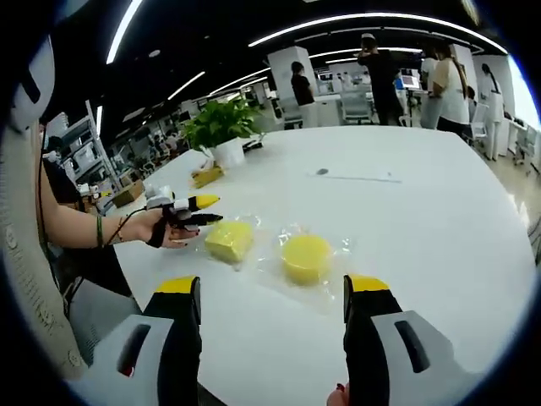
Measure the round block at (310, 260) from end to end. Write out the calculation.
Real span ≈ 7.4 cm
Edges: (282, 260), (330, 260)
Span in the image = 330 - 282 = 48 px
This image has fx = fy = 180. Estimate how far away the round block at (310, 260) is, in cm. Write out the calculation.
Distance = focal length × real span / span in the image = 180 × 7.4 / 48 = 27.8 cm
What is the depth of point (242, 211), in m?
0.492
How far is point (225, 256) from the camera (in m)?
0.351
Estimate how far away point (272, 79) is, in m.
4.695
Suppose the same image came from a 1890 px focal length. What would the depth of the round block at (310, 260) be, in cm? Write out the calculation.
Distance = focal length × real span / span in the image = 1890 × 7.4 / 48 = 291.4 cm
